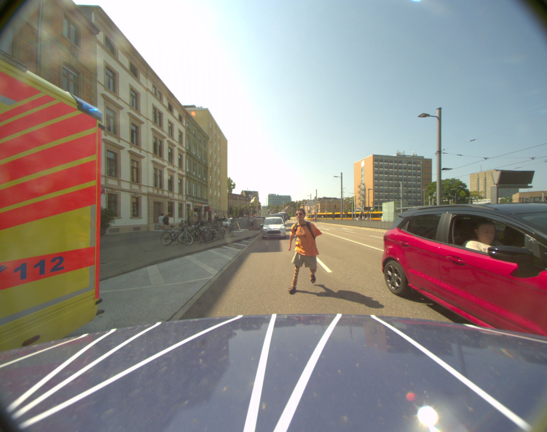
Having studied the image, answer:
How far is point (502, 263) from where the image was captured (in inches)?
90.6

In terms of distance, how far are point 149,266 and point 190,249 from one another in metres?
3.30

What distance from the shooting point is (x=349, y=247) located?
972 cm

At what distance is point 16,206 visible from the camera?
1.47 m

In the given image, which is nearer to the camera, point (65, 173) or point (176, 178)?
point (65, 173)

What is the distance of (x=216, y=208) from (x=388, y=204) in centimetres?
3561

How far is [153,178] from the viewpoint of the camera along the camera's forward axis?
20688mm

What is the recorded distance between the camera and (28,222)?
154 centimetres

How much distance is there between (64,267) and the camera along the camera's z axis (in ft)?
5.91

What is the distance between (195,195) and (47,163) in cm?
3291

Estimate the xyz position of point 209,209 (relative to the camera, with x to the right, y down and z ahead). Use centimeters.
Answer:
(-1198, -153, 3539)

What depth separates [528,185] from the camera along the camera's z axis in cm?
970

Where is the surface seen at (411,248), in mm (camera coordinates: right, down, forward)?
(2234, 501, 3135)

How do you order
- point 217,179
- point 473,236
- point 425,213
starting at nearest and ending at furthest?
point 473,236, point 425,213, point 217,179

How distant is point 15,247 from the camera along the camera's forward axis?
1.48m

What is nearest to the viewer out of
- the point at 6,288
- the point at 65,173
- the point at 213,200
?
the point at 6,288

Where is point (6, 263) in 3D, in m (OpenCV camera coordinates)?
(-2.00, 0.34, 1.43)

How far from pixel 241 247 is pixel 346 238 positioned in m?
7.38

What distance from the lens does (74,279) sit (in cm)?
190

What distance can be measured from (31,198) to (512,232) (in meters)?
4.48

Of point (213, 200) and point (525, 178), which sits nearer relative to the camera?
point (525, 178)

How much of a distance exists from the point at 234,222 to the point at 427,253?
800 inches

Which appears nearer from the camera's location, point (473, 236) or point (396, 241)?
point (473, 236)
